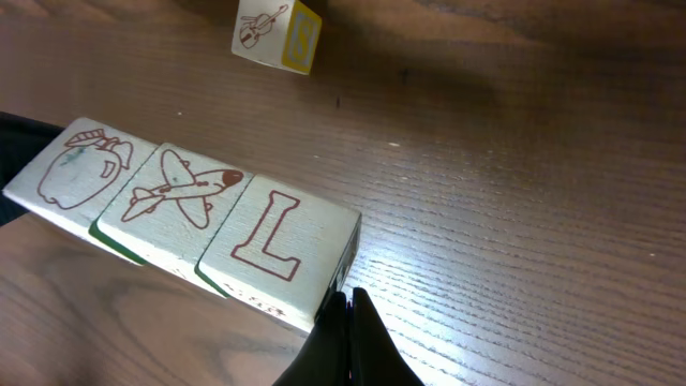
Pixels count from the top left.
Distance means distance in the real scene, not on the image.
Measured point to point, pixel (539, 302) and pixel (591, 214) are 1.8 inches apart.
The distance between the lens and pixel (252, 356) is 9.1 inches.
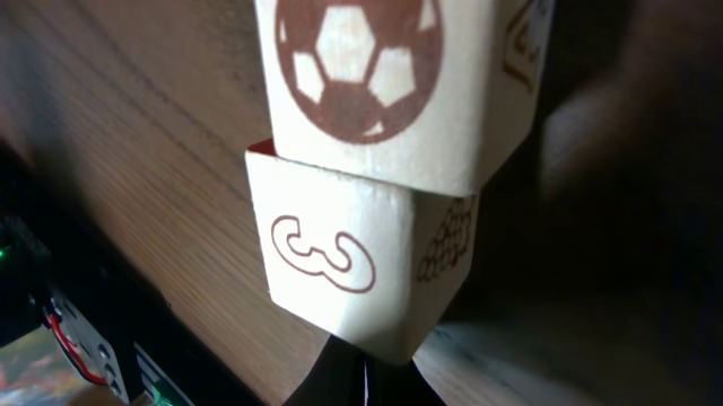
Measured point to point, pixel (632, 318) and pixel (79, 353) are 10.7 inches apart.
The distance between the lens and pixel (580, 196) is 2.3 inches.
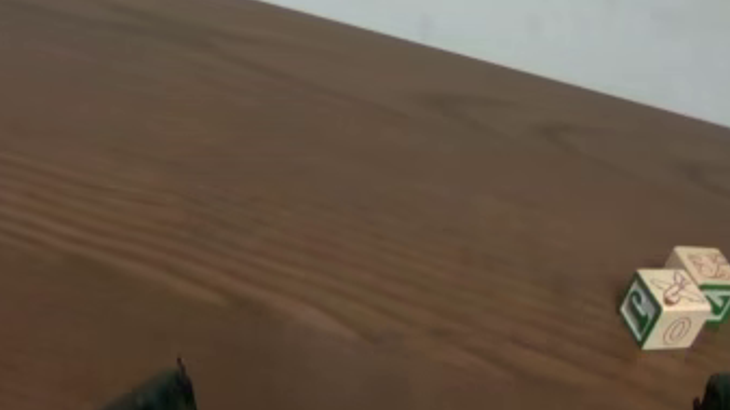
Measured point to point, pixel (141, 152) and pixel (119, 169) are 0.8 inches apart.
The distance between the lens and pixel (627, 26) is 21.9 inches.
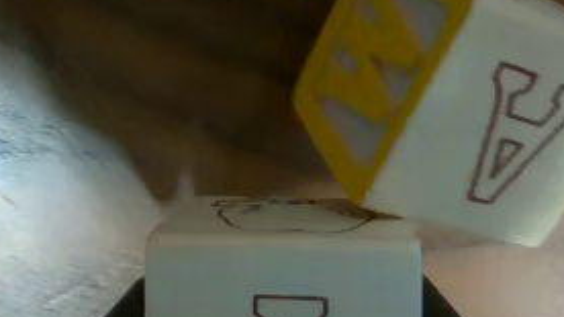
Measured point to point, pixel (507, 43) and pixel (293, 66) are 1.4 inches apart.
The distance between the lens and pixel (507, 43) is 2.9 inches.
